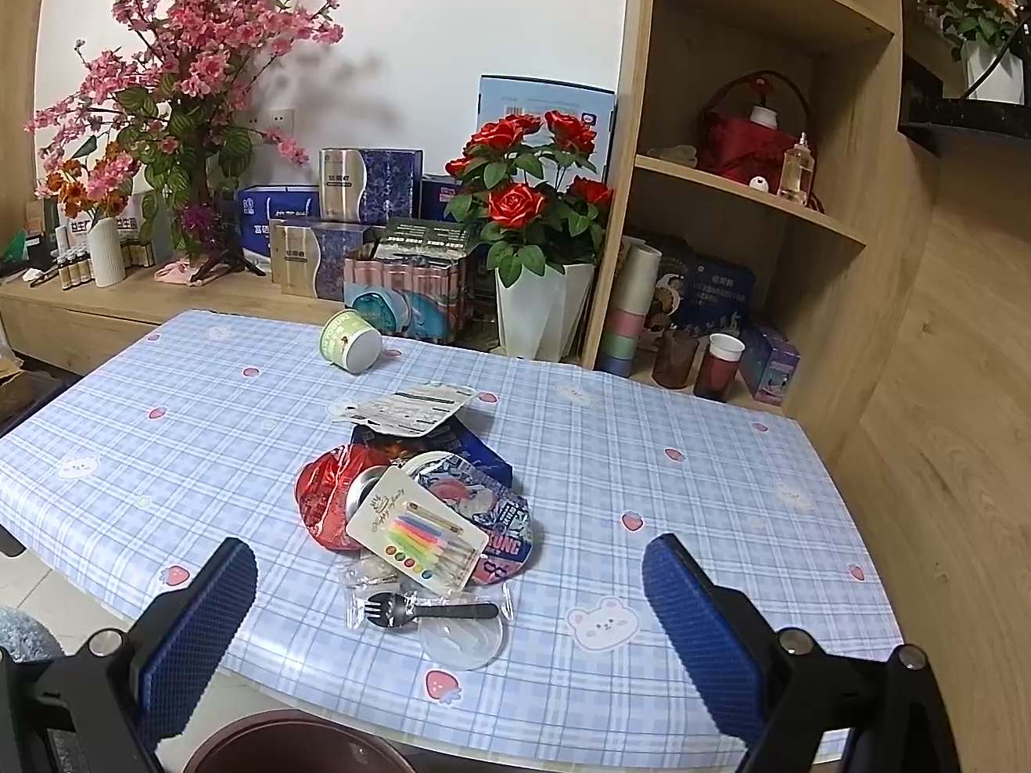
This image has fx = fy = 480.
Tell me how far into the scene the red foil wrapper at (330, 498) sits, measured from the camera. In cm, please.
roughly 43.0 centimeters
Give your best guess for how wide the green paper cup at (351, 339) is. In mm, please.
roughly 93 millimeters
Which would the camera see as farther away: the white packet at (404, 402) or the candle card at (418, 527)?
the white packet
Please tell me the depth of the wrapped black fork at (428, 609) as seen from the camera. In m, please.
roughly 0.360 meters
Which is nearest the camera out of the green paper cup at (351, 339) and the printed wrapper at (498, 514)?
the printed wrapper
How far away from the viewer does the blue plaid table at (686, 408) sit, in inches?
roughly 27.6 inches
